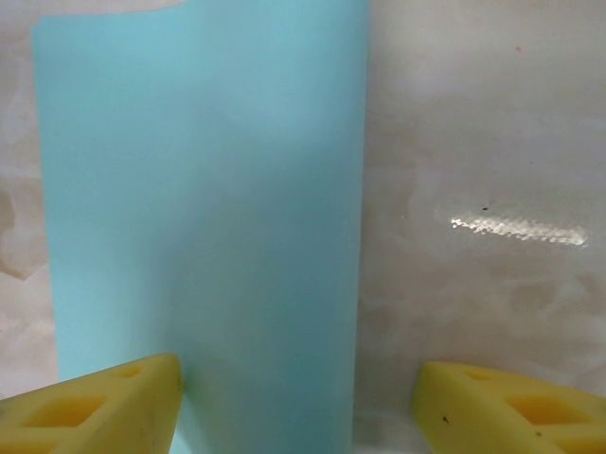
The distance from the camera to the sheet at (199, 208) is 8.6 centimeters.
As far as I can tell, the point at (426, 215) is 8.2 centimeters from the camera.
The actual distance between the sheet at (199, 208) and the point at (523, 54) is close to 7.6 centimeters.
The distance of the point at (425, 319) from the point at (207, 135) is about 6.5 centimeters.
